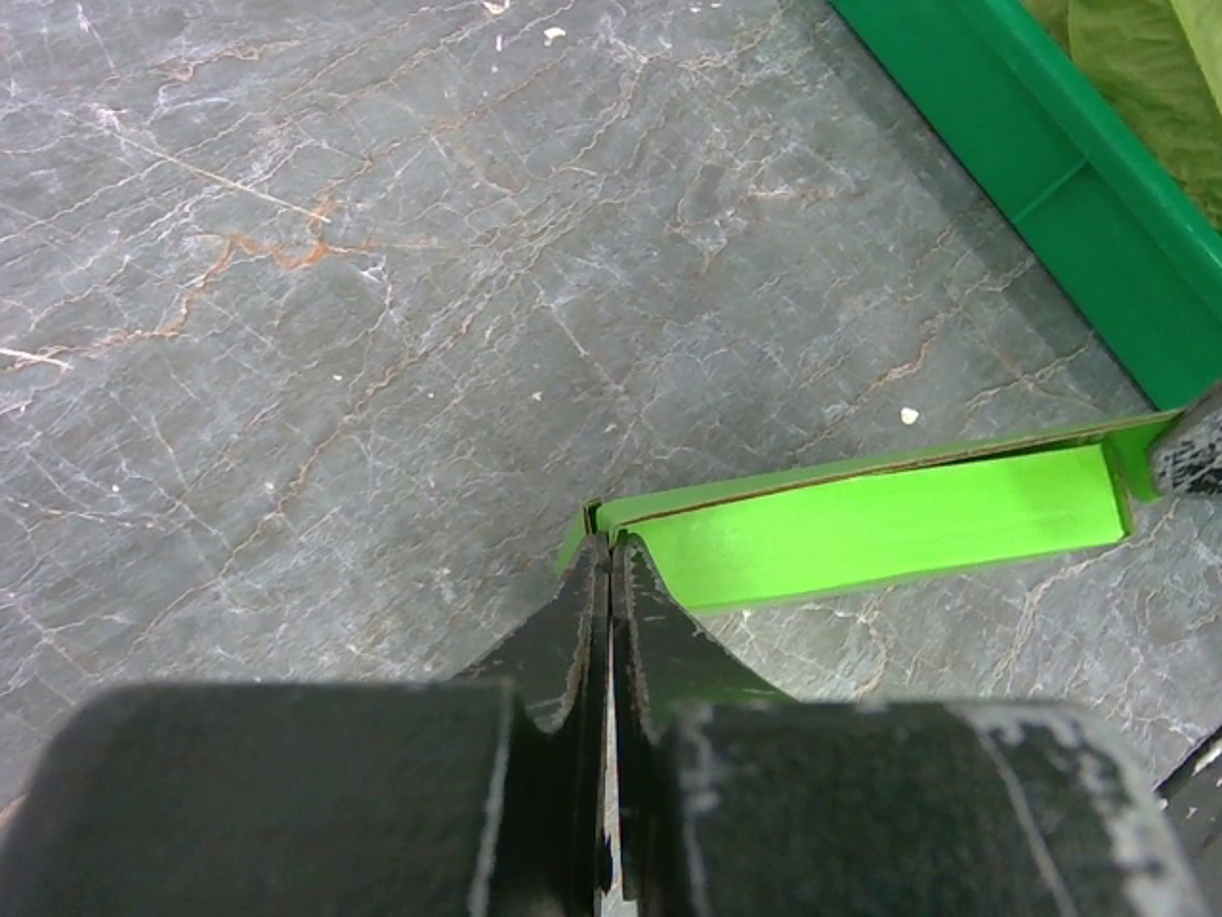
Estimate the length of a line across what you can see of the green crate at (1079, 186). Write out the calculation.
Real span ≈ 5.8 cm
Edge pixels: (1000, 209), (1116, 116)
Span in the image = √((1116 - 1000)² + (209 - 116)²) = 149 px
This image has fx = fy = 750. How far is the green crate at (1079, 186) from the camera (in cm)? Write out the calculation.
Distance = focal length · real span / span in the image = 750 · 5.8 / 149 = 29.2 cm
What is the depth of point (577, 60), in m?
0.293
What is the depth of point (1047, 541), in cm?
17.2
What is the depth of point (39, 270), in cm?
22.6
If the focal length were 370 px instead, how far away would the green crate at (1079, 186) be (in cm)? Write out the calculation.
Distance = focal length · real span / span in the image = 370 · 5.8 / 149 = 14.4 cm
